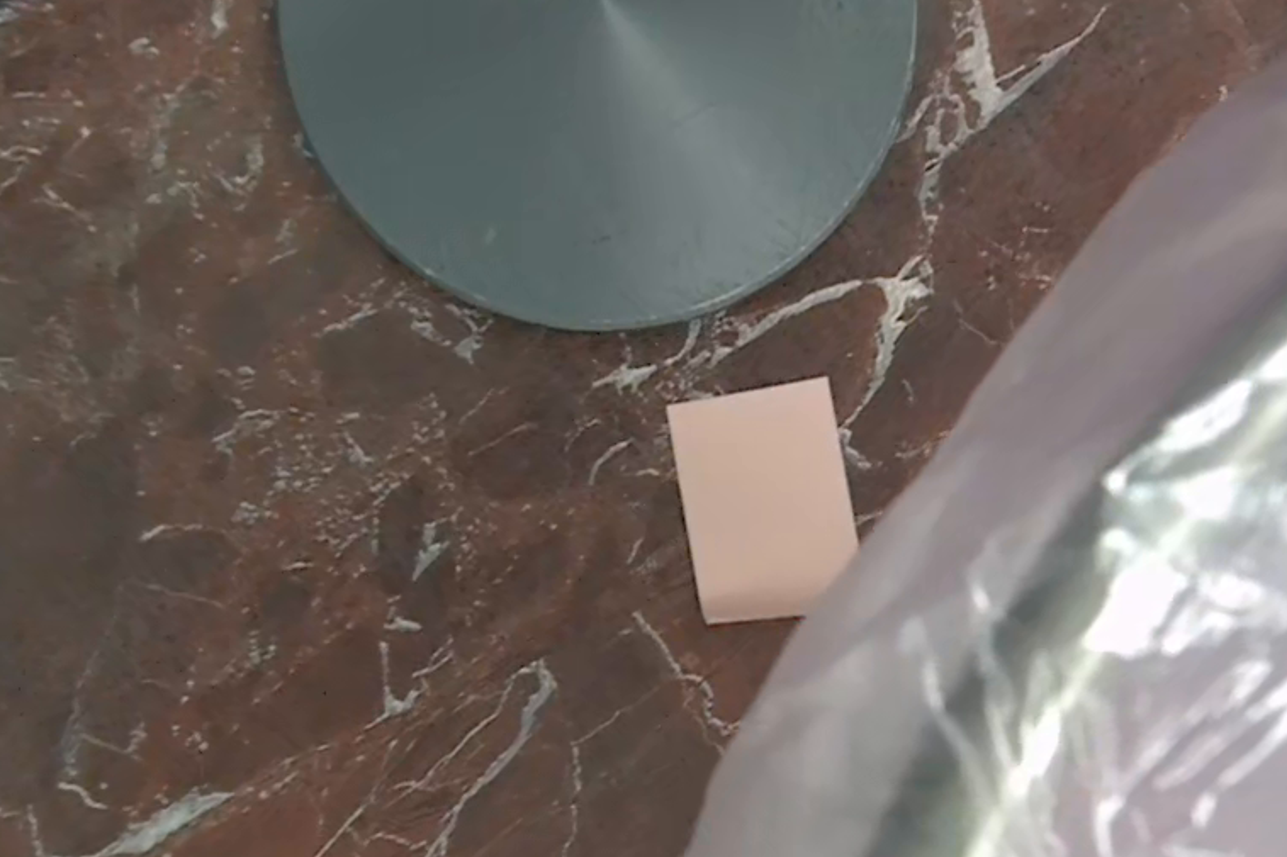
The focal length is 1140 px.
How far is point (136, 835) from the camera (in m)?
0.332
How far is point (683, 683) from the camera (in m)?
0.344
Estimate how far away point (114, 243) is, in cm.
35.2
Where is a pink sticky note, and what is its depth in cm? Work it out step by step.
Pixel: (756, 448)
Edge pixels: (686, 516), (845, 490)
Apparent span = sqrt((845 - 686)^2 + (516 - 490)^2) = 161 px
Real span: about 5.0 cm
Depth = focal length * real span / apparent span = 1140 * 5.0 / 161 = 35.4 cm
